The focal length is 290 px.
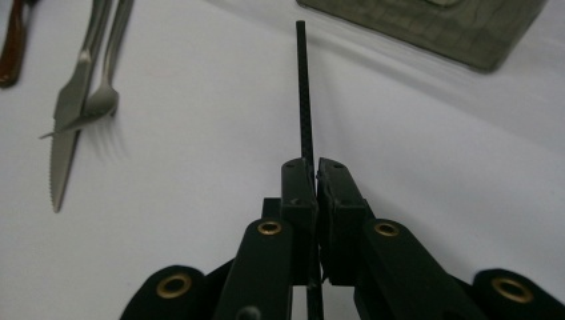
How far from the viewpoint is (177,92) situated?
0.20m

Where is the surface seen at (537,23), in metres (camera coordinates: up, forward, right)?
(0.086, 0.181, 0.161)

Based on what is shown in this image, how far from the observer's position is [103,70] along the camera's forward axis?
21.5 centimetres

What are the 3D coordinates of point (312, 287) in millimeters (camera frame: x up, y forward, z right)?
(-34, 77, 8)

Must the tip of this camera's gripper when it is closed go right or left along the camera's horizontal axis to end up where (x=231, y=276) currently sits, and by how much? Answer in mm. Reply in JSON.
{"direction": "left", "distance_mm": 18}

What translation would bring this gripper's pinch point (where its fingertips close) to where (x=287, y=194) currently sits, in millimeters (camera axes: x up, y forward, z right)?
(-3, -34, -7)

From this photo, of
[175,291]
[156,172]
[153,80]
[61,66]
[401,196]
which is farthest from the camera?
[61,66]

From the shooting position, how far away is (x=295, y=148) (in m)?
0.16

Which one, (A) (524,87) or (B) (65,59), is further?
(B) (65,59)

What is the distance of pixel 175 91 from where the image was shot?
19.5 cm

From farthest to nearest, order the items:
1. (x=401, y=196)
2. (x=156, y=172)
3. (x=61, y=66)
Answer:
(x=61, y=66) → (x=156, y=172) → (x=401, y=196)

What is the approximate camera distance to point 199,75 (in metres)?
0.20

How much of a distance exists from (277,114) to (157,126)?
7.7 centimetres

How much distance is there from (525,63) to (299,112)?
133 millimetres

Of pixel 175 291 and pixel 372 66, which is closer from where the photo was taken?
pixel 175 291

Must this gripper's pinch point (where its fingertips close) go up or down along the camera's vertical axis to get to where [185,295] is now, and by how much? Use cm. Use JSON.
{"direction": "down", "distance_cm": 1.8}

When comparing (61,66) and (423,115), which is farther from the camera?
(61,66)

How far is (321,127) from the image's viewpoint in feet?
0.54

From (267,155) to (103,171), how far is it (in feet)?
0.33

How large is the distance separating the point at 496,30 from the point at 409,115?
2.38 inches

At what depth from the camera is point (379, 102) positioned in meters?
0.17

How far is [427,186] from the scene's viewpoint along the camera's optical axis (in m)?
0.14

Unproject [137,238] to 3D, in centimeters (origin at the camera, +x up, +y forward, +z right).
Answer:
(-4.0, 14.9, -7.5)

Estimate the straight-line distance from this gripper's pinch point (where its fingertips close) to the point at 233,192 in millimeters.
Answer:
55

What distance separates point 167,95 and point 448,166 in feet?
0.57

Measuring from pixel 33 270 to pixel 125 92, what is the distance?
0.12m

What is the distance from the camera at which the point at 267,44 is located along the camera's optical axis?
20.3cm
